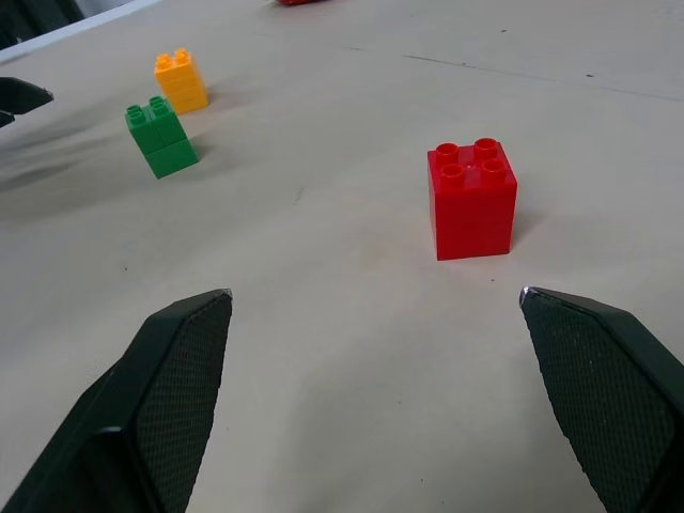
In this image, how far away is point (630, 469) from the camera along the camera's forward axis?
0.064 meters

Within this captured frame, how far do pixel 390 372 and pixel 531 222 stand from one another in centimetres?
10.5

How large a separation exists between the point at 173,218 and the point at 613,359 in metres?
0.247

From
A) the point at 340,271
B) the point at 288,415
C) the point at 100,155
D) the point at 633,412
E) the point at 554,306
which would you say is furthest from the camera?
the point at 100,155

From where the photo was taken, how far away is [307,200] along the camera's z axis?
0.815 ft

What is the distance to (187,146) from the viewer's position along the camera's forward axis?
0.972ft

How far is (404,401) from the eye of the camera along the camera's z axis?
146mm

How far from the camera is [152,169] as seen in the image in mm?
298

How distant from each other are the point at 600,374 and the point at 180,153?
288 millimetres

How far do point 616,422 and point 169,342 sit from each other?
73mm

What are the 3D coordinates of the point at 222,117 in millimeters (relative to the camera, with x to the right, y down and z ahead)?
(-95, -117, 357)

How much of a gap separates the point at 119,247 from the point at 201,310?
0.197 meters

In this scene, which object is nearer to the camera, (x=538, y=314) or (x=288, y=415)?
(x=538, y=314)

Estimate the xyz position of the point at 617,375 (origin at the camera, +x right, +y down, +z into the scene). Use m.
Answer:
(0.045, 0.019, 0.067)

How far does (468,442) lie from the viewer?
0.418 ft

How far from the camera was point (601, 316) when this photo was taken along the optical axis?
0.075m

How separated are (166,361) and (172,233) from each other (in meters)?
0.200

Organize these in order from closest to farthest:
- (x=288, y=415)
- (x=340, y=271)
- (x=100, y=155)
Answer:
(x=288, y=415) < (x=340, y=271) < (x=100, y=155)

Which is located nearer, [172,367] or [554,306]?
[172,367]

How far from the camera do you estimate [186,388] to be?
72mm

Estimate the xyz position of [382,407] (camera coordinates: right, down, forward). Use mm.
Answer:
(16, 53, 146)

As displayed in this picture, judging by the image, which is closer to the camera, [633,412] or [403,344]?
[633,412]

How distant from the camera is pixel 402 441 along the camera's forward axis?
0.444 ft
